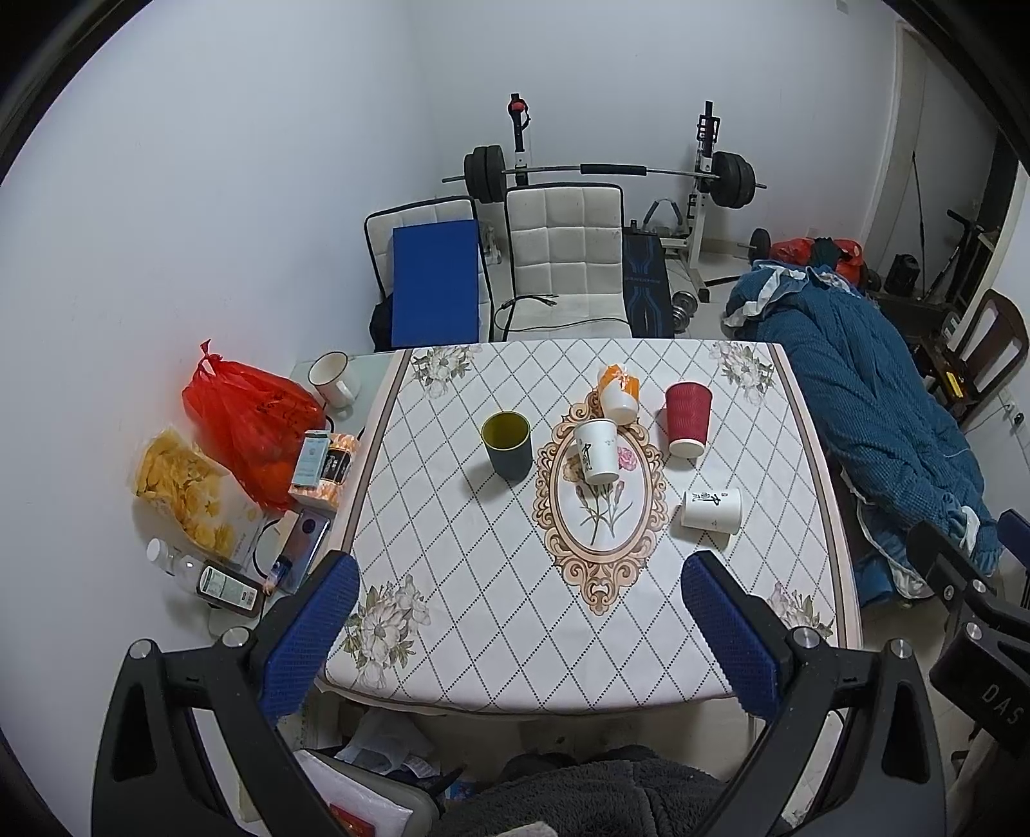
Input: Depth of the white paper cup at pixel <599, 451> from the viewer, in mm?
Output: 607
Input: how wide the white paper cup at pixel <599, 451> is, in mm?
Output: 62
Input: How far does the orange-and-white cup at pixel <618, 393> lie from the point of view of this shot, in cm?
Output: 65.5
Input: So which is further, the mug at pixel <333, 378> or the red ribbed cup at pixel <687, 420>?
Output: mug
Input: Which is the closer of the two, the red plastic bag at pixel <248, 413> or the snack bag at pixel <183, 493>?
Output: snack bag
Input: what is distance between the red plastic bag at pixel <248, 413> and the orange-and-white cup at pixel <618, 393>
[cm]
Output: 66.1
